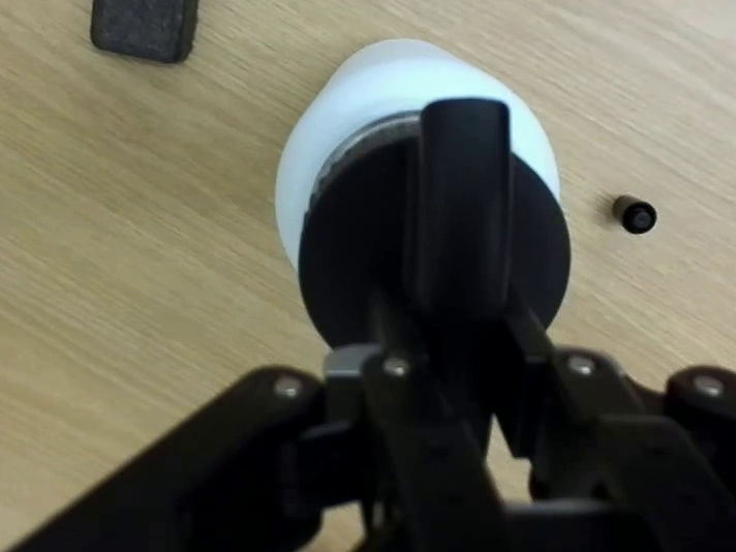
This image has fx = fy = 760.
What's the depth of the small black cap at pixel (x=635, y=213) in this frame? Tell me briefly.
16.3 inches, roughly.
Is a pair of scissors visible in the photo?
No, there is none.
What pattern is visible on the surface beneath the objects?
The surface displays a fine, streaked wood-grain pattern.
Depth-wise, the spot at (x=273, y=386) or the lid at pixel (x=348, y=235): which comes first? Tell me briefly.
The spot at (x=273, y=386) is in front.
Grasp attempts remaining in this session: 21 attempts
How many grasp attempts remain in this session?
There are 21 grasp attempts remaining in this session.
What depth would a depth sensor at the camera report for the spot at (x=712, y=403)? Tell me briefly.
Maybe 4.7 inches.
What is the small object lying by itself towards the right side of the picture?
It is a small black cylindrical piece that resembles a cap.
